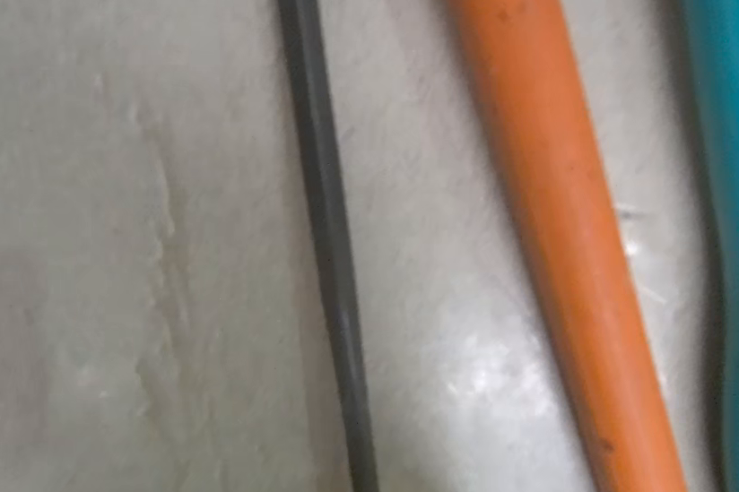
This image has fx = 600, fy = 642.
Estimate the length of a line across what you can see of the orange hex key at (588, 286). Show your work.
Actual size ≈ 1.1 cm
Opposite edges: (540, 299), (629, 276)
Size in the image = √((629 − 540)² + (299 − 276)²) = 92 px
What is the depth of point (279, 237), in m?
0.081
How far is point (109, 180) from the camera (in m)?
0.078
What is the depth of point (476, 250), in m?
0.083
